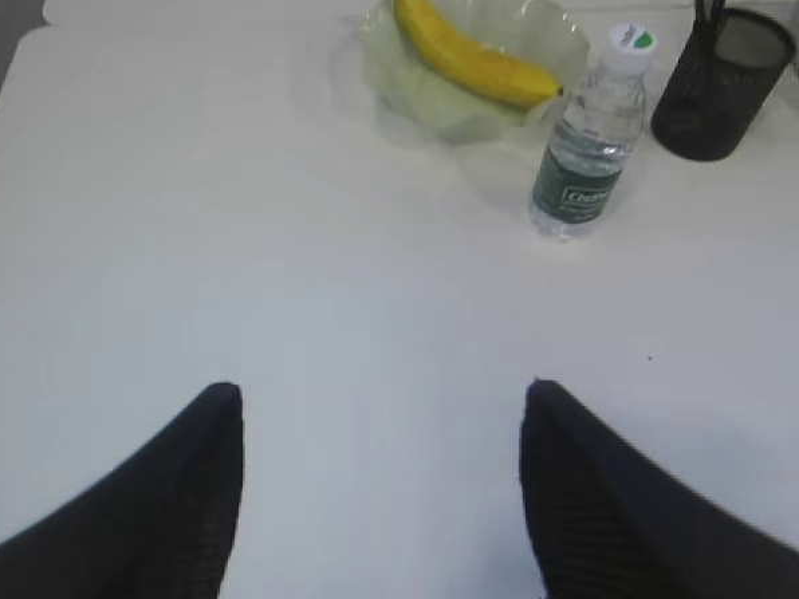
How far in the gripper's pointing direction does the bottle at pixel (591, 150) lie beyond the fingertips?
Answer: 366 mm
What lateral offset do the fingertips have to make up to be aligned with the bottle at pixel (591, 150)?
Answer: right 153 mm
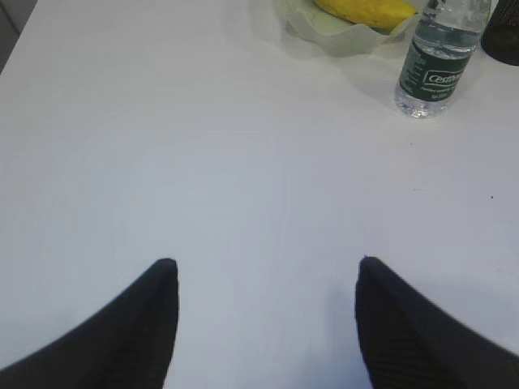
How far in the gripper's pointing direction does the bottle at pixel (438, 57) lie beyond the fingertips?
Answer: 308 mm
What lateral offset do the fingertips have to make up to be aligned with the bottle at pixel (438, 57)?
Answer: right 169 mm
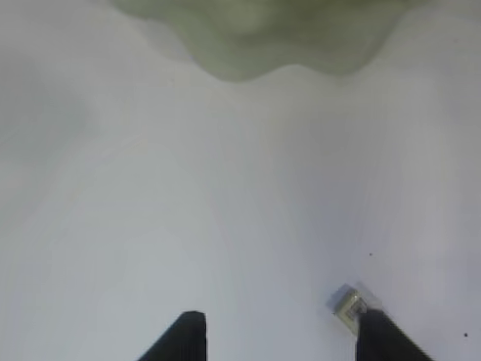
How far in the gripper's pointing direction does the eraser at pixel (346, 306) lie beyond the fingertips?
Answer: 186 mm
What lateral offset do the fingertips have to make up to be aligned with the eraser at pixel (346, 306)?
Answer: right 47 mm
